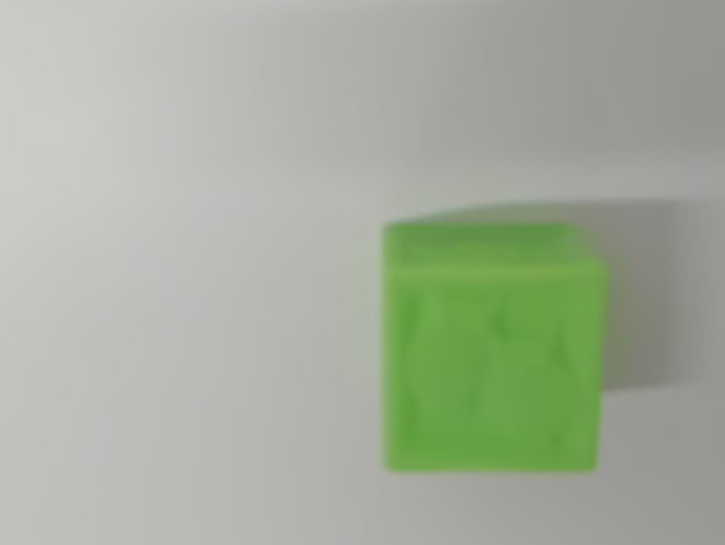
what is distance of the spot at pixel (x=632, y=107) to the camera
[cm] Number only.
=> 30.7
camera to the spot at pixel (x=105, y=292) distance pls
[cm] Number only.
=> 31.9
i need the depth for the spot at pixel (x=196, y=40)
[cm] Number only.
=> 30.3
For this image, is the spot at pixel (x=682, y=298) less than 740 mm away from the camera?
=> Yes
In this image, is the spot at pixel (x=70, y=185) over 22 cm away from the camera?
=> Yes
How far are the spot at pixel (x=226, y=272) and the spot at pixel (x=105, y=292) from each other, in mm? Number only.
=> 36
